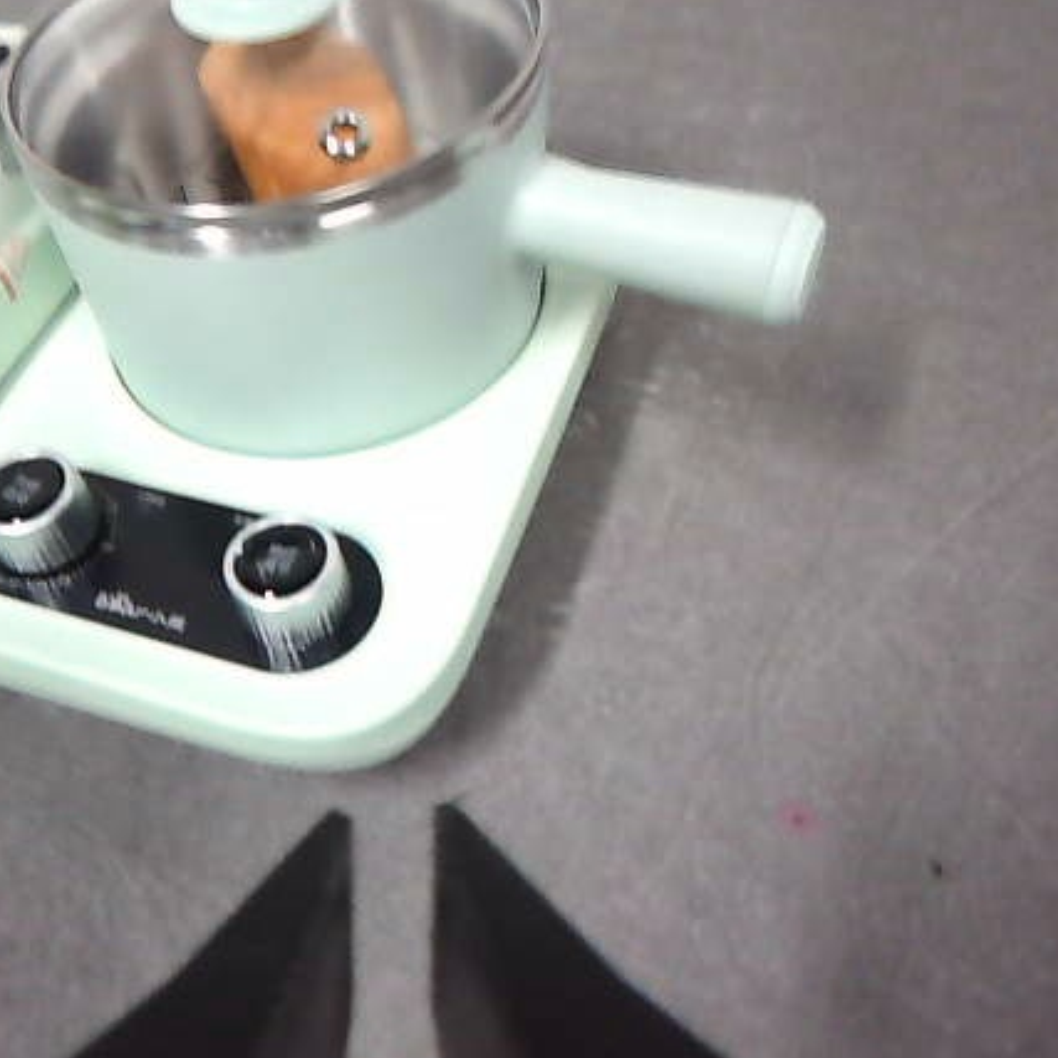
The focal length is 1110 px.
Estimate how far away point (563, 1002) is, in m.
0.081
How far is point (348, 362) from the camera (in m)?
0.321
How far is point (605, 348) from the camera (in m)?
0.442
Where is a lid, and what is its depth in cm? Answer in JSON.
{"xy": [172, 110], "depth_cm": 35.6}
